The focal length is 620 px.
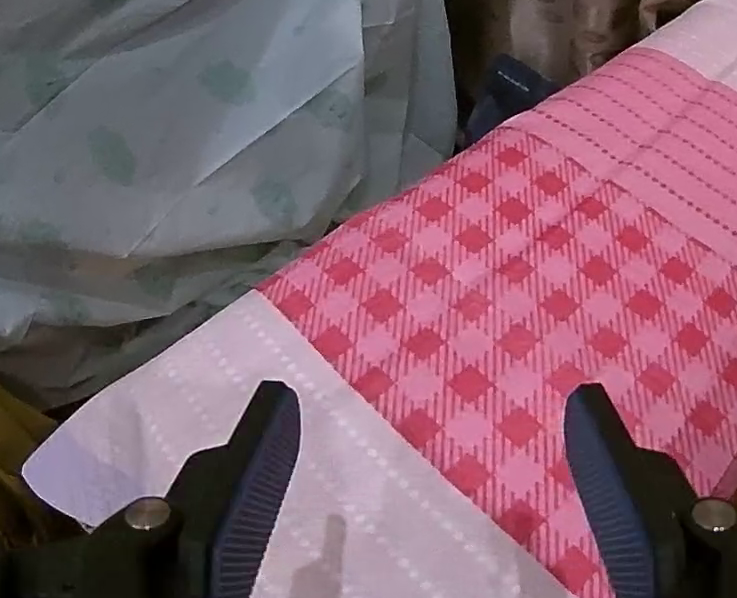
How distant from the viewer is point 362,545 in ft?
0.677

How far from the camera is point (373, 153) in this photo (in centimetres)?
78.0

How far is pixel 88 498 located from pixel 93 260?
410mm

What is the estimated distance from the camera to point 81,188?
0.599m

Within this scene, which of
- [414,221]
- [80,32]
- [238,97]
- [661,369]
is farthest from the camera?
[238,97]

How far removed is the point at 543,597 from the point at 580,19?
1.843 ft

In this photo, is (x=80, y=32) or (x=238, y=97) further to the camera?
(x=238, y=97)

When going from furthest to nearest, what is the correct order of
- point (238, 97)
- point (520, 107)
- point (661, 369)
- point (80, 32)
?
1. point (520, 107)
2. point (238, 97)
3. point (80, 32)
4. point (661, 369)

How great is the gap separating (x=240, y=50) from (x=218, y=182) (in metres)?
0.151

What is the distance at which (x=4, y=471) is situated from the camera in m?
0.512

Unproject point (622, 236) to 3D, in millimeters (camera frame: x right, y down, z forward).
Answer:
(119, -28, 268)

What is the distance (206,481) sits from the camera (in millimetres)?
89

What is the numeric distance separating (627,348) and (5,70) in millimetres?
574

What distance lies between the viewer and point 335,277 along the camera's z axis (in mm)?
275

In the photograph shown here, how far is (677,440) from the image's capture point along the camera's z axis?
0.684ft

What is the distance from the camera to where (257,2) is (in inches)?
23.61

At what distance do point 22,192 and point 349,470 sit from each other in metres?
0.515

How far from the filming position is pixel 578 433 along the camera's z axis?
0.108m

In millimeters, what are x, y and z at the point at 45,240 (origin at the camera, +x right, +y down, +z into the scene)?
(-351, -53, 595)

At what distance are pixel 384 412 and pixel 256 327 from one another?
0.070m

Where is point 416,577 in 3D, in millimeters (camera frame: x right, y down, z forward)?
(15, 97, 197)

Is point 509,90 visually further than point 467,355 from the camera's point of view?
Yes

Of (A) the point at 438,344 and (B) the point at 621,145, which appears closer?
(A) the point at 438,344
